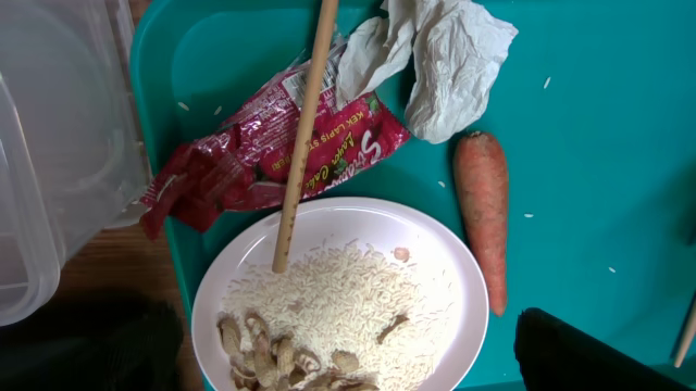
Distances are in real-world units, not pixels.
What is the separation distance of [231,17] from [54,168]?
12.8 cm

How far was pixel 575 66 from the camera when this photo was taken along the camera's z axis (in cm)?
20.1

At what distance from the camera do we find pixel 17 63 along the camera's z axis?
17.5cm

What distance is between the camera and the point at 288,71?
0.176m

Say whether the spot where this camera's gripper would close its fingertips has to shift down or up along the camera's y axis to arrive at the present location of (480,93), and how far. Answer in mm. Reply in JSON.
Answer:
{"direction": "up", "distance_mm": 78}

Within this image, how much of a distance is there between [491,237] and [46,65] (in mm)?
255

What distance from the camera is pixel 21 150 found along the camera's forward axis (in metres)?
0.098

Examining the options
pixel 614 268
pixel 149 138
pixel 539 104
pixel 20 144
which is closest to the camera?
pixel 20 144

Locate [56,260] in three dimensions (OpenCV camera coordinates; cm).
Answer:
(-9.1, 2.0, 10.9)

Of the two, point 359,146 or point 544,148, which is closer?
point 359,146

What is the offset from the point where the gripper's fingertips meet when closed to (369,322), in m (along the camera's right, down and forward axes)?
(0.014, 0.050, 0.139)

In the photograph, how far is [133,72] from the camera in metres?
0.168

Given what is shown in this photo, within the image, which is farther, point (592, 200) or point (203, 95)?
point (592, 200)

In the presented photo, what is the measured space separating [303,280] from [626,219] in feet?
0.728

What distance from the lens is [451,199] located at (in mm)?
221

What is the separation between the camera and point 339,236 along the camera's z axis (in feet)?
0.706

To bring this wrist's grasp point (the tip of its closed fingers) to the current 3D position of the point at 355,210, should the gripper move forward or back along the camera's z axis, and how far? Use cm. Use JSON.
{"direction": "forward", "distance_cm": 10.7}

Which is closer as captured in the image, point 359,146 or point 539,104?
point 359,146

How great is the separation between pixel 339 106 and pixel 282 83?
30mm

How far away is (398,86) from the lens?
7.62 inches

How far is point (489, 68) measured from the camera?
5.57 inches

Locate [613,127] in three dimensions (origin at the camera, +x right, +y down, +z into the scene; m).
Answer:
(0.163, -0.043, 0.216)

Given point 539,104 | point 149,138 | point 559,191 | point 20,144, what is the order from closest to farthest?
point 20,144 < point 149,138 < point 539,104 < point 559,191

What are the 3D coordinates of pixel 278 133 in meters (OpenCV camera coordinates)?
(-0.035, -0.032, 0.178)

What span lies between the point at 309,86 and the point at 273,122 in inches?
1.03

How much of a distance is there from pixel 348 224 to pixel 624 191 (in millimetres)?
185

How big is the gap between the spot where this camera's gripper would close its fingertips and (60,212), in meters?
0.098
